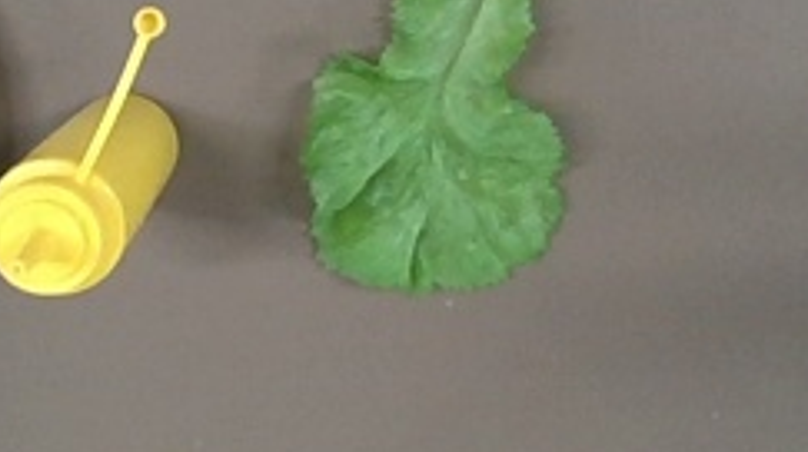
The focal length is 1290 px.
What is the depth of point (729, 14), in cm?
55.5
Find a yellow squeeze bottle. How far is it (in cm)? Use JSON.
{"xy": [68, 207], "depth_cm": 41.6}
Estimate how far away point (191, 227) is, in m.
0.57
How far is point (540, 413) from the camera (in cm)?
58.5
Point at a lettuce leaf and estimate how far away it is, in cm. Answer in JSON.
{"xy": [430, 171], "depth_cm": 55.4}
